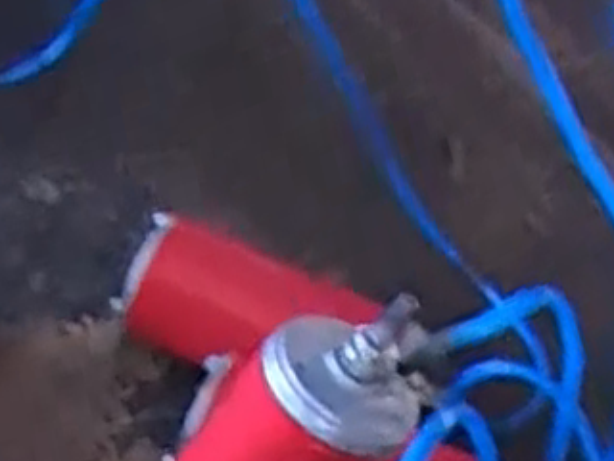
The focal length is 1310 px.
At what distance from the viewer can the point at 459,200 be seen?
967mm

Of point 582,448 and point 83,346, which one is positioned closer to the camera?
point 582,448

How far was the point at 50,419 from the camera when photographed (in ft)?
2.43

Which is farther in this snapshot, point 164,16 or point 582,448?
point 164,16

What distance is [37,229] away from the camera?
823mm

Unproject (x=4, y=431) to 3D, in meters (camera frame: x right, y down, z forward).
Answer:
(-0.171, 0.114, 0.725)

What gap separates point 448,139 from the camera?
100.3cm

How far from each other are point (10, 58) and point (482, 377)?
1.138ft

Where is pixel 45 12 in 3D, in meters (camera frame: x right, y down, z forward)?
(-0.158, -0.132, 0.785)

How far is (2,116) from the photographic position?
2.706ft

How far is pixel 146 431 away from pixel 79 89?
0.734ft

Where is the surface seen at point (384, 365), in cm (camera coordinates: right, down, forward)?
(3.3, 6.0, 58.3)

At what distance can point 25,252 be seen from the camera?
80.5 centimetres

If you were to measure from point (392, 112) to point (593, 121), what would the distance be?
0.672 ft

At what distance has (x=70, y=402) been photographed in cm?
75.0

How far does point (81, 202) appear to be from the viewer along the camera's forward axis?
0.84 metres

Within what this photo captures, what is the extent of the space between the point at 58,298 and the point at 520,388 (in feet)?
0.91

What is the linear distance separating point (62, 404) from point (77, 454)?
0.118 ft

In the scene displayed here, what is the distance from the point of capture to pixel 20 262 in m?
0.80

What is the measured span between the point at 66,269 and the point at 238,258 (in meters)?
0.11
